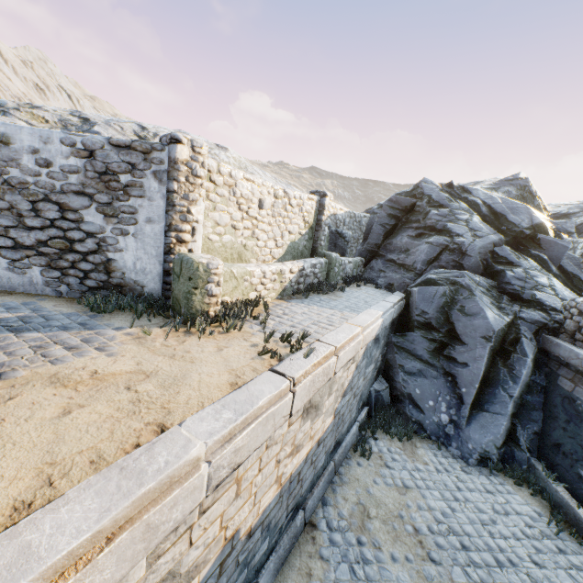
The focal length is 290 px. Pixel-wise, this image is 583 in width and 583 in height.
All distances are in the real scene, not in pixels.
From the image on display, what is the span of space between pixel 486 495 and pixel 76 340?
874cm

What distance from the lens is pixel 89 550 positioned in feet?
5.62

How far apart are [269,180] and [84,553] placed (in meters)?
20.4

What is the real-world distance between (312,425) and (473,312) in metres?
6.46

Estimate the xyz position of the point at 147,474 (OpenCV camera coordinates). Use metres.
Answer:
(-1.02, 1.30, 2.09)

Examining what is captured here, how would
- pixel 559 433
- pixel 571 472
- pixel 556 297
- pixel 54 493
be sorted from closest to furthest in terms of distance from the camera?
pixel 54 493
pixel 571 472
pixel 559 433
pixel 556 297

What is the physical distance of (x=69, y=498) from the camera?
184 centimetres

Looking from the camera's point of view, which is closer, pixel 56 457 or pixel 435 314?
pixel 56 457

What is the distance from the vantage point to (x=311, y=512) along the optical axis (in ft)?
18.3

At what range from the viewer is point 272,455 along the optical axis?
3.66 m

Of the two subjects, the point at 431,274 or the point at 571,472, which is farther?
the point at 431,274

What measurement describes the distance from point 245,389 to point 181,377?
2.84 ft

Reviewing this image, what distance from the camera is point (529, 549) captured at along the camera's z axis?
218 inches

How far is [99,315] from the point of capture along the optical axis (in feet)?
16.5

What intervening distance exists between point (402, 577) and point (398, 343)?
5.59 m

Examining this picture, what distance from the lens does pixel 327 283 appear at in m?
9.85

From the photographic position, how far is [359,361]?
661 centimetres

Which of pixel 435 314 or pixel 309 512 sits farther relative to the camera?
pixel 435 314

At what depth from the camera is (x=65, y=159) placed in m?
5.10

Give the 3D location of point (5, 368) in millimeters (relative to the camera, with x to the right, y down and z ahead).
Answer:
(-3146, 847, 3230)

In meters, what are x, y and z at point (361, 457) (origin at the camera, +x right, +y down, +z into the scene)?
(1.71, 4.07, 7.19)

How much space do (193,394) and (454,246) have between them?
9.85 metres

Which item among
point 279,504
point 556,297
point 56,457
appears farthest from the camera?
point 556,297
